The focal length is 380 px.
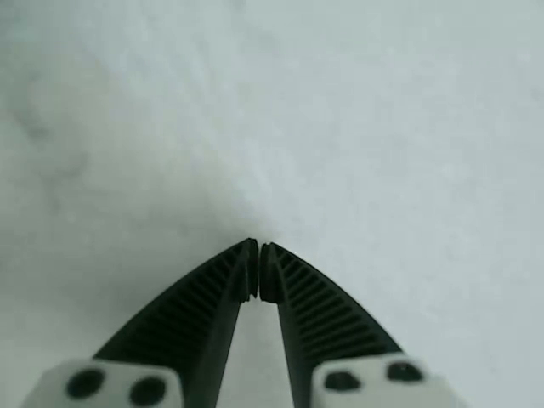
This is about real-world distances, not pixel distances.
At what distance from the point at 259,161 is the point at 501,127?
7.3 centimetres

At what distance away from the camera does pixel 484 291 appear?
5.16 inches

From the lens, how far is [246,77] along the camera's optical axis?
0.370 ft

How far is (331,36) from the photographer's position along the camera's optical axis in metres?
0.11

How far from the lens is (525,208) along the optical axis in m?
0.12

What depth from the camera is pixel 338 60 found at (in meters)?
0.11

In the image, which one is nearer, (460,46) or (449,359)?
(460,46)

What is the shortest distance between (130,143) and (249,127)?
0.04 metres

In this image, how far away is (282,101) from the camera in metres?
0.11

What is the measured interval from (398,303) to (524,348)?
0.162 ft

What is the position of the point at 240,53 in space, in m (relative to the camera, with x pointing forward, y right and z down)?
(0.111, -0.008, -0.042)

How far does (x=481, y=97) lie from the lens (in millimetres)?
114

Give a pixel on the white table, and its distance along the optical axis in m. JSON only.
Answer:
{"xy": [382, 127], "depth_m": 0.116}

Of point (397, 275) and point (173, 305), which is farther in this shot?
point (397, 275)

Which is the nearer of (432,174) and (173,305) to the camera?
(173,305)

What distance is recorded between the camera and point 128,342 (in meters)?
0.09

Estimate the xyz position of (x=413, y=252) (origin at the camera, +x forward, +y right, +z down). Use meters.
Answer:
(0.128, 0.048, 0.018)

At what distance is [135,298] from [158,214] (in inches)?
1.27
